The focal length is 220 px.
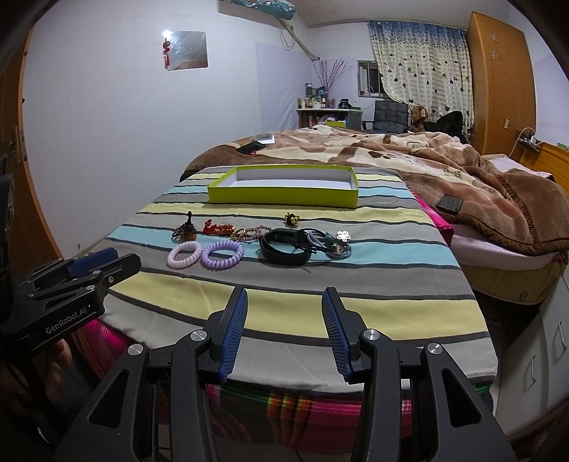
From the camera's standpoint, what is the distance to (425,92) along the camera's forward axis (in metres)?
1.74

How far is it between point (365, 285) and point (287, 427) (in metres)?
0.15

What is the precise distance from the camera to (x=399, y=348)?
0.231ft

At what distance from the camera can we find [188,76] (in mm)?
1306

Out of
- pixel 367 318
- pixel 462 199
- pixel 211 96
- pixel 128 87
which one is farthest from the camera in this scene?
pixel 211 96

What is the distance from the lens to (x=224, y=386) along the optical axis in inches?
5.15

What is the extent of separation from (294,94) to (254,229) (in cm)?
277.1

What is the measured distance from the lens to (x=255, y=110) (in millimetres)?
1999

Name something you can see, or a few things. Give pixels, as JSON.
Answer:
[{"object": "wall mirror", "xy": [188, 50]}]

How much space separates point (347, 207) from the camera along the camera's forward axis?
14.26 inches

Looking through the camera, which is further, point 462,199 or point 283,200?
point 462,199

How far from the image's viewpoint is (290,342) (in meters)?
0.16

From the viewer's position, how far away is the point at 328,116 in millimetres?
2453

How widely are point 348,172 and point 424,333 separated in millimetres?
395

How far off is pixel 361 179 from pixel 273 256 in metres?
0.35

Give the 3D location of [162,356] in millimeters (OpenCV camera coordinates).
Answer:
(-47, 45, 66)

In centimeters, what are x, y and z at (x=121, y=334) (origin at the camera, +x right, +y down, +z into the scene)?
(-16.2, 9.6, 16.0)

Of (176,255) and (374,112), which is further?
(374,112)
